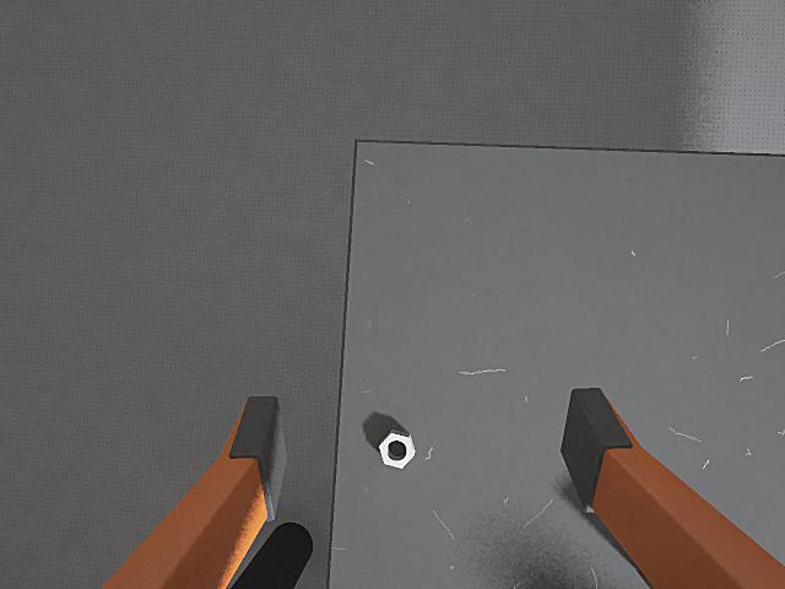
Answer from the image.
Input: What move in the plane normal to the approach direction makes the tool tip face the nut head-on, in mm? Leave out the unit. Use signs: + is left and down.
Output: 8, 96
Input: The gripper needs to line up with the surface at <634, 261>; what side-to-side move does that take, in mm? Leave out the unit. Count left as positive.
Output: -116
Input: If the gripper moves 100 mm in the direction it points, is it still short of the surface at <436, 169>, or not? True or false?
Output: true
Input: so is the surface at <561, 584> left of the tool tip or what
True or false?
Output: false
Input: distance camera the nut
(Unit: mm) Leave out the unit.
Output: 272
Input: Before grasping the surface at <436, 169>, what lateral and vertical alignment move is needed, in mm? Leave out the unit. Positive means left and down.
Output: -17, -32
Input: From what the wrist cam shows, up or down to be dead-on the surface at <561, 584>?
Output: down
